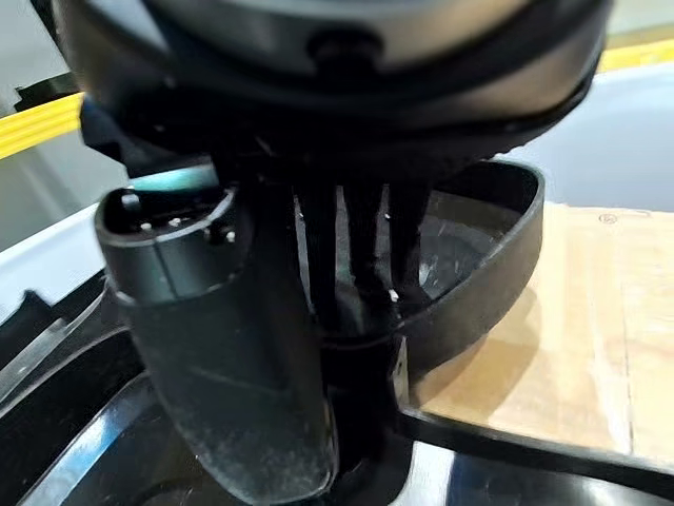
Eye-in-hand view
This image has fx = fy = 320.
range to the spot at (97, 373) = 16 cm
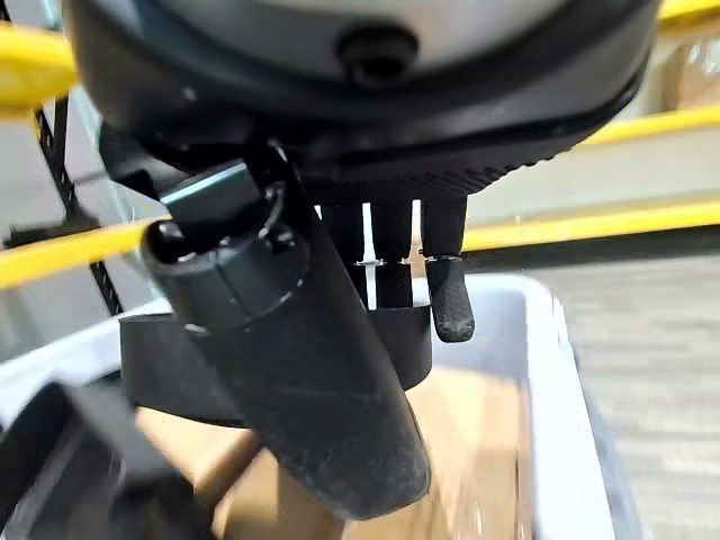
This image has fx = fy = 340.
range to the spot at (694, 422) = 66 cm
